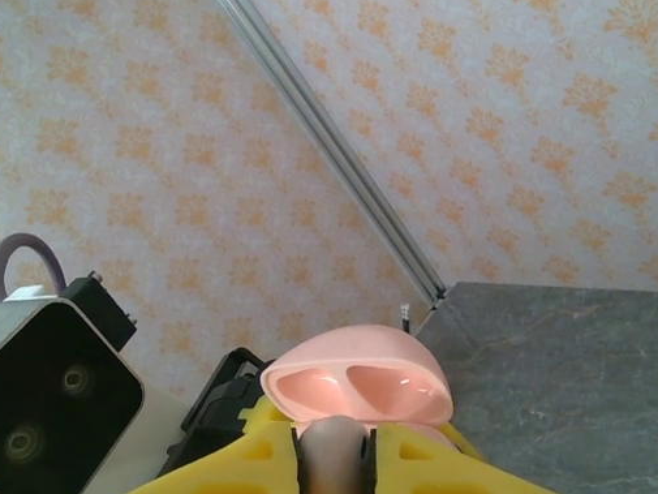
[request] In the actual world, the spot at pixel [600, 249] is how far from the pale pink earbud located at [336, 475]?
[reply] That's roughly 68.2 cm.
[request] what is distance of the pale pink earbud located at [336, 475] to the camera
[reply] Looks like 8.3 cm.
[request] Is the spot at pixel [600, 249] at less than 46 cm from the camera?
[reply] Nope
